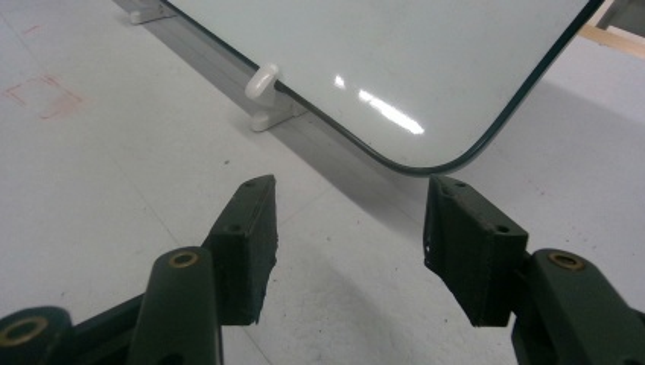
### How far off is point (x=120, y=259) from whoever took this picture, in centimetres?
14.4

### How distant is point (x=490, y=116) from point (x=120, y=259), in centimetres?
16.9

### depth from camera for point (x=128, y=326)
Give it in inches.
2.4

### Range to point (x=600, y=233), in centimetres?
17.1

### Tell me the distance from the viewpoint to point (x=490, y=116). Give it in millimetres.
136

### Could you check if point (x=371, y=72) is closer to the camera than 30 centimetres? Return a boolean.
True

